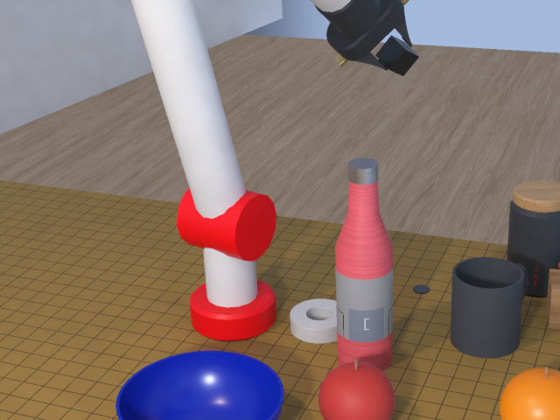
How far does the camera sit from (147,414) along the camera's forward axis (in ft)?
3.184

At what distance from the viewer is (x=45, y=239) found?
1.402m

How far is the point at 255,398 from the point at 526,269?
1.281 ft

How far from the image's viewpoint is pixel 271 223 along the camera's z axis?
111.8cm

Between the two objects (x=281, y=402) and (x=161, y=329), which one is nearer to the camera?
(x=281, y=402)

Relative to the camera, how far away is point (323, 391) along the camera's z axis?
3.094 feet

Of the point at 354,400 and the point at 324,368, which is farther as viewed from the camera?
the point at 324,368

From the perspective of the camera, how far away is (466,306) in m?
1.060

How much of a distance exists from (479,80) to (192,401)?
13.733 ft

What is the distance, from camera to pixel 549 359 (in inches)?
42.04

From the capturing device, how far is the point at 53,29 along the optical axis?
4.665m

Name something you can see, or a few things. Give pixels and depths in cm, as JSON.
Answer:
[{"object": "mug", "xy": [487, 310], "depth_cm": 105.0}]

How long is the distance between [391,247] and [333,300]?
172 mm

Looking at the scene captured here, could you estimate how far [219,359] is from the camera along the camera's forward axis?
1.004 meters

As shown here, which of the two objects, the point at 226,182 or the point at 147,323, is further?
the point at 147,323

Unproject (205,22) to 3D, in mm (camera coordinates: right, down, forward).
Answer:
(-430, -1080, 5671)

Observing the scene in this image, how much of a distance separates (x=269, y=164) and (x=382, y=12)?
2.777m

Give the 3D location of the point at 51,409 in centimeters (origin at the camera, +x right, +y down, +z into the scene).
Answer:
(-23.7, 20.7, 102.1)
